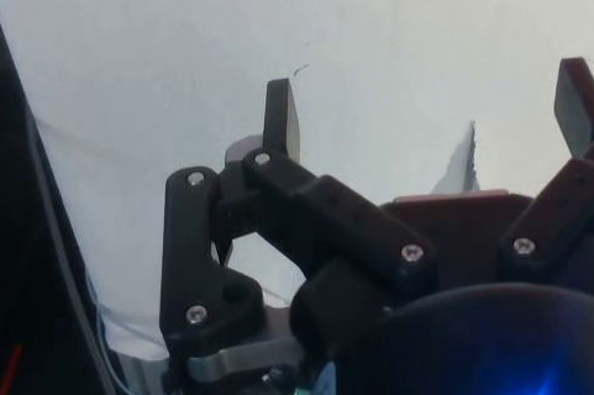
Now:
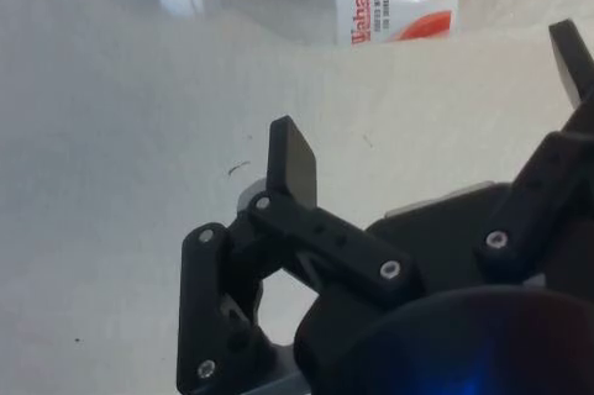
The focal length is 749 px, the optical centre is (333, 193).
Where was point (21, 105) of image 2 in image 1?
[150, 28]
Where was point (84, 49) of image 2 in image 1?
out of view
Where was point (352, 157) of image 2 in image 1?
[384, 56]
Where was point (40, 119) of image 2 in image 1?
[162, 38]
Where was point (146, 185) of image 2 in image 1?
[237, 88]
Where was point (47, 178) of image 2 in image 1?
[169, 85]
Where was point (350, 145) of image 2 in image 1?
[380, 46]
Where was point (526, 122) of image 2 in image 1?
[513, 19]
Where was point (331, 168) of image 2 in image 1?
[369, 66]
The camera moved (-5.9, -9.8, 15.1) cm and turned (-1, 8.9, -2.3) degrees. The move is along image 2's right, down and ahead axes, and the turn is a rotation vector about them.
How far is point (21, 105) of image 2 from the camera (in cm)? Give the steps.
In image 1: (150, 28)
Lens distortion: small
Without the rotation = (150, 28) rotated by (1, -8.9, 2.3) degrees = (27, -5)
Parallax in y = -5 − 105 = -110 px
Pixels from centre = -5 − 193 = -198 px
Depth = (focal length × move down − pixels from centre × move ahead) / parallax = (749 × (-9.8) − (-198) × 15.1) / (-110) = (-7340.2 − (-2989.8)) / (-110) = -4350.4 / (-110) = 39.5 cm
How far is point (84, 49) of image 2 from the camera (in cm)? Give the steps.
In image 1: out of view, so can't triangulate
Depth by eye ≈ 37.8 cm
